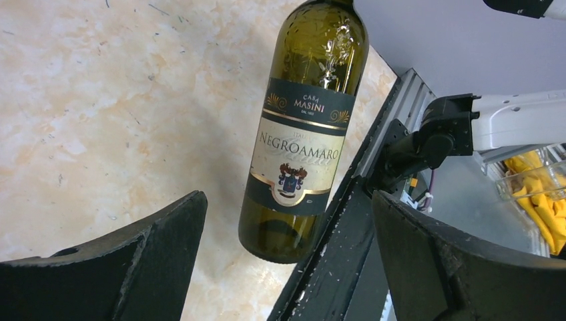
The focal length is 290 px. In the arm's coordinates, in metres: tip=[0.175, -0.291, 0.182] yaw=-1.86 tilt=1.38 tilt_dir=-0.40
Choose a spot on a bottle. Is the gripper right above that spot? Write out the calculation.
Bottle: at (323, 43)
Going straight down, the gripper lands at: (197, 250)
Offset right in the picture ≈ 0.023 m
Offset up in the picture ≈ 0.119 m
Picture right, in the arm's axes = (cos(yaw), sin(yaw)) = (cos(-1.86), sin(-1.86)) = (-0.285, -0.958)
Picture up, in the arm's axes = (-sin(yaw), cos(yaw)) = (0.958, -0.285)
Move = offset right · picture right + offset up · picture up = 0.023 · (-0.285, -0.958) + 0.119 · (0.958, -0.285) = (0.107, -0.056) m
Goal = tip + move = (0.175, -0.291) + (0.107, -0.056) = (0.282, -0.347) m
Length of the move = √(0.107² + (-0.056)²) = 0.121 m
Lined up (within 0.02 m)? 0.121 ≥ 0.02, so no
